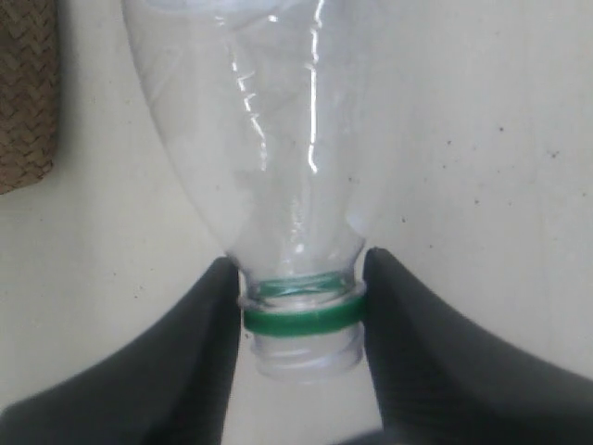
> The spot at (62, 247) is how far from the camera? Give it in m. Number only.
0.251
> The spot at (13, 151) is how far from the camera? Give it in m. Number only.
0.209
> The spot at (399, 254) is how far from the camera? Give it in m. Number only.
0.151
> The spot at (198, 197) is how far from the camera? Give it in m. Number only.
0.187
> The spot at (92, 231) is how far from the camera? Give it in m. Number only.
0.236
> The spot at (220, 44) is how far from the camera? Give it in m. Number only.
0.167
